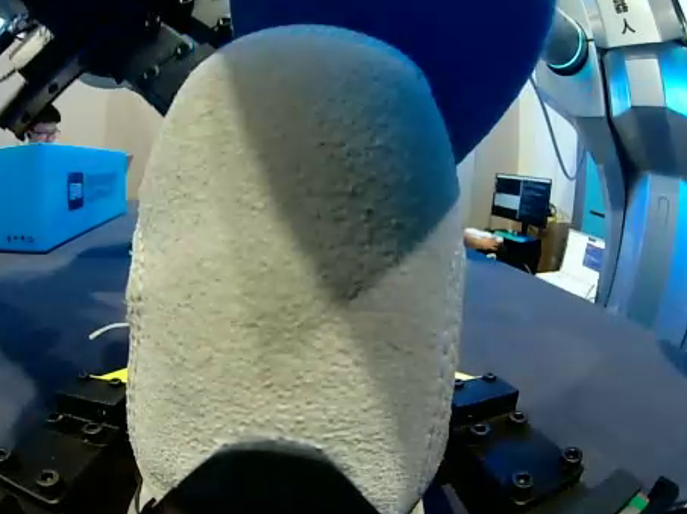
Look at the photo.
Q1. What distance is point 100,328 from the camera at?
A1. 16.4 cm

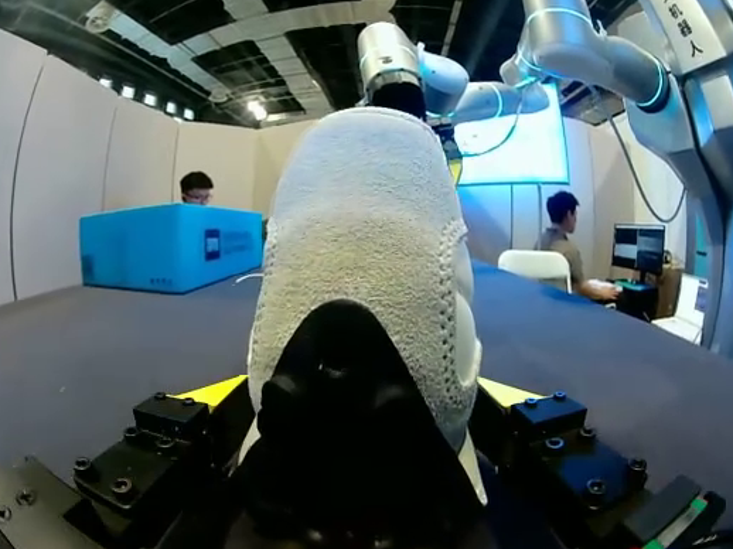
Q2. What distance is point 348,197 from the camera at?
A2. 6.4 cm

